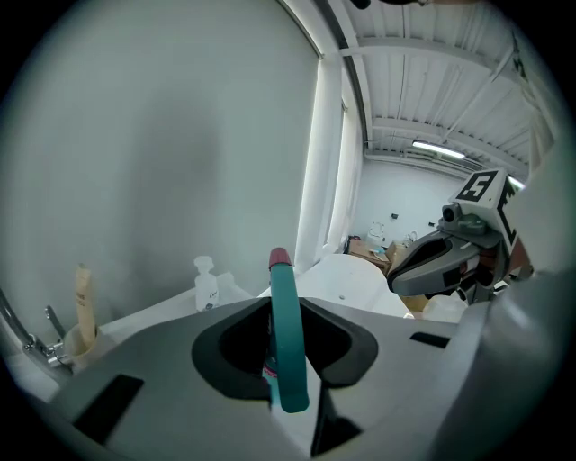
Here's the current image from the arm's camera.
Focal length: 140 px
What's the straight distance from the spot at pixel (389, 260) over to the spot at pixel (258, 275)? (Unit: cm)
147.7 cm
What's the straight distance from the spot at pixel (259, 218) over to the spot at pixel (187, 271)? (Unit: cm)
39.6 cm
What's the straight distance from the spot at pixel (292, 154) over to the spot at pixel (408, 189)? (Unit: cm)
337.2 cm
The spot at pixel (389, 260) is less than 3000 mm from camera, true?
Yes
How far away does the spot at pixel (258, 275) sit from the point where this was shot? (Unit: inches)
30.4 in
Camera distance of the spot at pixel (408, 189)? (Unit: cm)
252.8 cm
